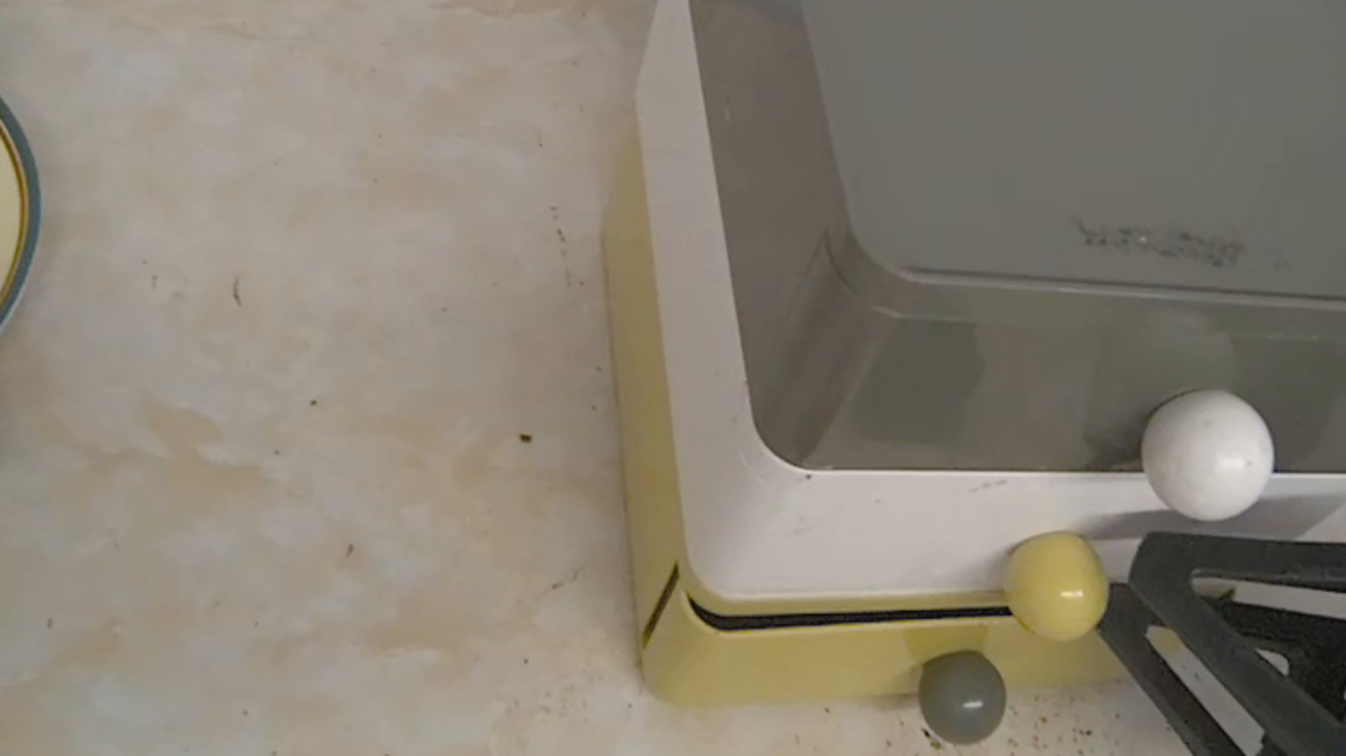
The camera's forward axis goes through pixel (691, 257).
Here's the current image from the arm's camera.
> Find the white knob in the camera frame (x right, y down, z forward) and report its coordinates in meters.
(0.106, 0.022, 0.260)
